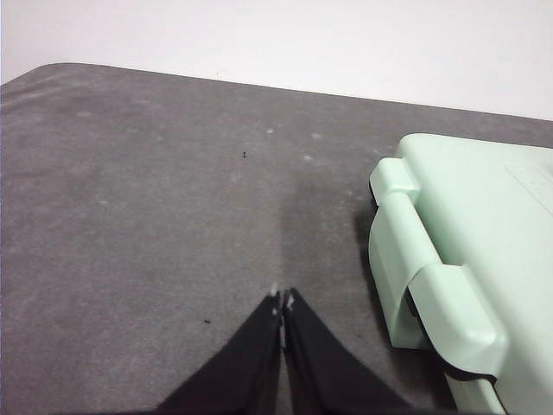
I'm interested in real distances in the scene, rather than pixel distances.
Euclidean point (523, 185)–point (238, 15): 51 centimeters
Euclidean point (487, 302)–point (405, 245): 6 centimeters
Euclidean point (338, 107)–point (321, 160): 20 centimeters
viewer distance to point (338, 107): 64 centimeters
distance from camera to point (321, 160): 47 centimeters
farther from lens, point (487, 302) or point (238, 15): Point (238, 15)
